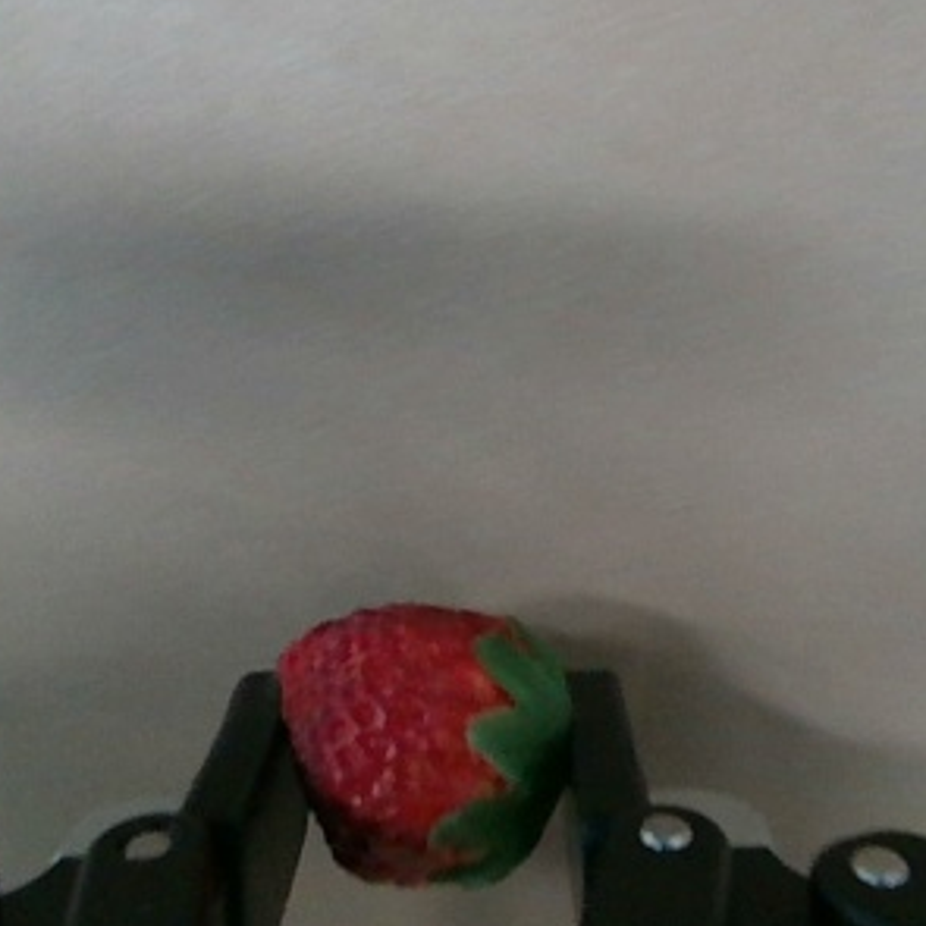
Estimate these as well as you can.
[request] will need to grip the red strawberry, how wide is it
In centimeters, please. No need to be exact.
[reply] 3 cm
